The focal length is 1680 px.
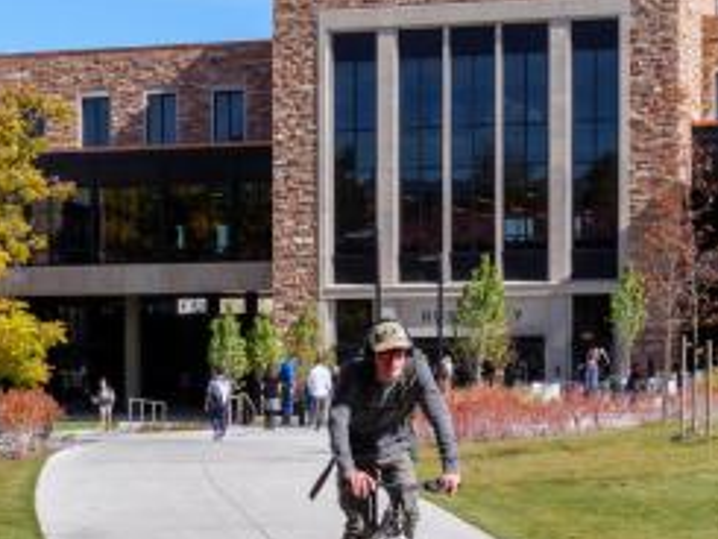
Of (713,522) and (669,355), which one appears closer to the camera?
(713,522)

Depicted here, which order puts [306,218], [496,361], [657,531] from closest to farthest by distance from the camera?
[657,531] < [496,361] < [306,218]

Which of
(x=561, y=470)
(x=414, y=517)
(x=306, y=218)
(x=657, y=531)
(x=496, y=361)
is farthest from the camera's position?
(x=306, y=218)

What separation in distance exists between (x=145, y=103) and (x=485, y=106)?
45.7ft

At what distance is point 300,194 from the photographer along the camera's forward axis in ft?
165

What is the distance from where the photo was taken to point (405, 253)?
4943 centimetres

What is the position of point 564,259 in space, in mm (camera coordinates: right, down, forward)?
(5808, -293, 47439)

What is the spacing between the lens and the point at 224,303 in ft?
176

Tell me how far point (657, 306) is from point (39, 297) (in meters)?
21.2

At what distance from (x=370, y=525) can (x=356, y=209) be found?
137 feet

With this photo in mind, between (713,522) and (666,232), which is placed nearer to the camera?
(713,522)

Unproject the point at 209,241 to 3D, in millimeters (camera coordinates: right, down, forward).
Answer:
(-4691, -868, 53358)

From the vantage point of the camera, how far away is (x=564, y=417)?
94.7ft

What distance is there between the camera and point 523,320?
47771 millimetres

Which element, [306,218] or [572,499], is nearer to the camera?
[572,499]

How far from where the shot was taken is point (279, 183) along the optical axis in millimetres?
50456

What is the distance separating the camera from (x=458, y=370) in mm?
44881

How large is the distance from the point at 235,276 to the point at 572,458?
3149 centimetres

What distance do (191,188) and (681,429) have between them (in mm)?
29806

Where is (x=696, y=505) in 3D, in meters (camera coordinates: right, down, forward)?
(3.19, 2.23, 15.73)

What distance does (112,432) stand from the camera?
38.8 m

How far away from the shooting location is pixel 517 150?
48.4 meters

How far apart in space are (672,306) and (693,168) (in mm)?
4718
